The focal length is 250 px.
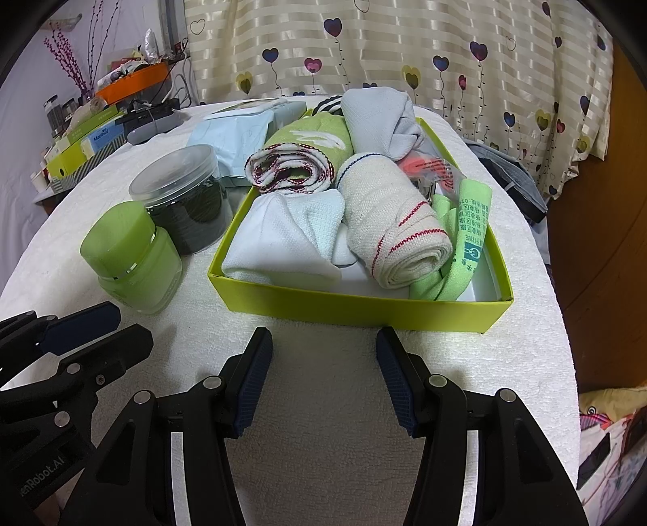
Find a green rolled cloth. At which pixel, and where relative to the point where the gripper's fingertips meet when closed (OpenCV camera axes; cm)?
(299,161), offset (-1.3, -9.3, -1.0)

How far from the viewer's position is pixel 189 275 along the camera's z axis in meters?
0.152

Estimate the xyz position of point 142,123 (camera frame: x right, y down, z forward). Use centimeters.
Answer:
(-38.1, -31.4, 35.7)

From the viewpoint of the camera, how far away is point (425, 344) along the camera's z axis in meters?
0.118

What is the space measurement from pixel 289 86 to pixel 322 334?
70.9cm

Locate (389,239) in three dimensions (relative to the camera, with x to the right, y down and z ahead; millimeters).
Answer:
(27, -13, 96)

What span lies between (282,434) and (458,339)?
0.334 ft

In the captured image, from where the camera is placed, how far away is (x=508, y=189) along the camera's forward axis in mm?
426

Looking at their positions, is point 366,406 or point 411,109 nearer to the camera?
point 366,406

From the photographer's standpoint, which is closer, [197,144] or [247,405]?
[247,405]

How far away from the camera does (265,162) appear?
4.97 inches

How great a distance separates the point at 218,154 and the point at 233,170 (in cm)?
2.3

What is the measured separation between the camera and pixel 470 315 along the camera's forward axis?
10.4 cm

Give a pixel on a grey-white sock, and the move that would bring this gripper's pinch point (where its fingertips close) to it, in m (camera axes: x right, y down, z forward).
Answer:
[375,117], offset (0.033, -0.132, 0.003)

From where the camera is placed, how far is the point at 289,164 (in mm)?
121

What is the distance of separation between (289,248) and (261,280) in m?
0.021

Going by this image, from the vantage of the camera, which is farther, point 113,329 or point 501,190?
point 501,190

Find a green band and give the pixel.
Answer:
(469, 234)

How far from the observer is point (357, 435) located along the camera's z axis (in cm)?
9.3

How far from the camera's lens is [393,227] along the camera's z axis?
0.097m

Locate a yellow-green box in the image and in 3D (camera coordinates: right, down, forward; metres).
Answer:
(356,302), at (0.015, 0.013, 0.104)
